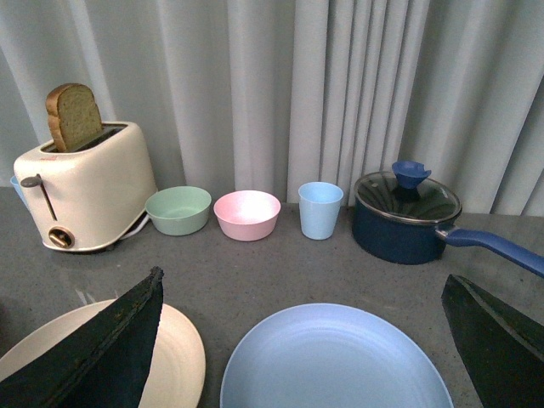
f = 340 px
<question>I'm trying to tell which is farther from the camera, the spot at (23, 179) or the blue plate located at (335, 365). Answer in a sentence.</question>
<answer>In this photo, of the spot at (23, 179) and the blue plate located at (335, 365), the more distant one is the spot at (23, 179).</answer>
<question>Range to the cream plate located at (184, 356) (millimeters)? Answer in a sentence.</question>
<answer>In this image, the depth of the cream plate located at (184, 356) is roughly 370 mm.</answer>
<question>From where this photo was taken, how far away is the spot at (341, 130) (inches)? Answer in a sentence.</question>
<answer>The spot at (341, 130) lies at roughly 23.3 in from the camera.</answer>
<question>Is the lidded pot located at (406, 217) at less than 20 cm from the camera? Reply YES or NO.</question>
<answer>NO</answer>
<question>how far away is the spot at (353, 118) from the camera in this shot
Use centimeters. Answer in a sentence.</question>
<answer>The camera sees the spot at (353, 118) at a depth of 57.6 cm.</answer>
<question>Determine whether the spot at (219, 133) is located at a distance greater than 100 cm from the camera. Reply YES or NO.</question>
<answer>NO</answer>
